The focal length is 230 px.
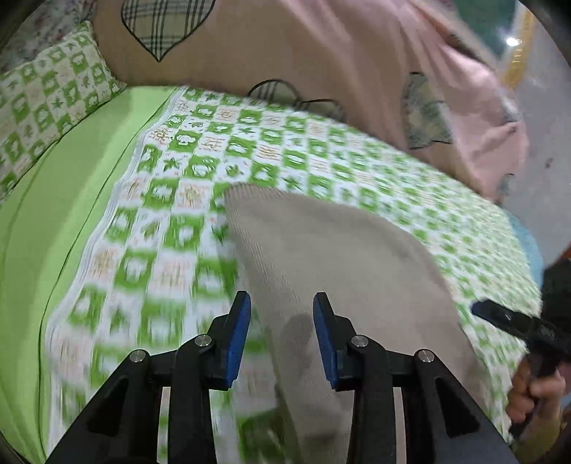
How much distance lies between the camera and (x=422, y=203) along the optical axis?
39.9 centimetres

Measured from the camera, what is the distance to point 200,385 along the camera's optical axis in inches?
1.99

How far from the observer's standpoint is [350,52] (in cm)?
31.4

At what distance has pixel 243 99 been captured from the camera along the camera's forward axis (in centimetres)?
38.3

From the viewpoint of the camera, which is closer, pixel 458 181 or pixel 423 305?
pixel 423 305

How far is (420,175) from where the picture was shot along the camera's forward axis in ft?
1.533

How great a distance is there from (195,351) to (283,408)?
0.140 metres

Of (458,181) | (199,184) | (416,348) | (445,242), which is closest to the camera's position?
(416,348)

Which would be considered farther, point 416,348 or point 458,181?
point 458,181

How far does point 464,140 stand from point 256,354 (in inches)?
28.23

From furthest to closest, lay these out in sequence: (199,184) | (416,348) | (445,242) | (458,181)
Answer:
(458,181)
(445,242)
(199,184)
(416,348)

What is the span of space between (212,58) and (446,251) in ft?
1.932

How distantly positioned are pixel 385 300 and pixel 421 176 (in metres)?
0.428

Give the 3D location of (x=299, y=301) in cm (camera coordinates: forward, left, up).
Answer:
(16.1, -1.0, -5.1)

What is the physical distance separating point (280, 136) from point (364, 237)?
23.3 centimetres

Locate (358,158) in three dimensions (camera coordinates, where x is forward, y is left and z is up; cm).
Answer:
(40.1, -13.9, 14.2)

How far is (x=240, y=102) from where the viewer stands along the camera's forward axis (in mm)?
377

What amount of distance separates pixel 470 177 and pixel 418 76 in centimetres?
38.9

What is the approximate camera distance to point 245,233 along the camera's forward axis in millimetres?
205

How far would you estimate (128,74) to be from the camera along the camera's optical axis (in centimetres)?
31.2

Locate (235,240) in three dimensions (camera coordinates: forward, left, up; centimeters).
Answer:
(20.8, 4.6, -0.8)

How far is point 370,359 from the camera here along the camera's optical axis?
6.1 centimetres
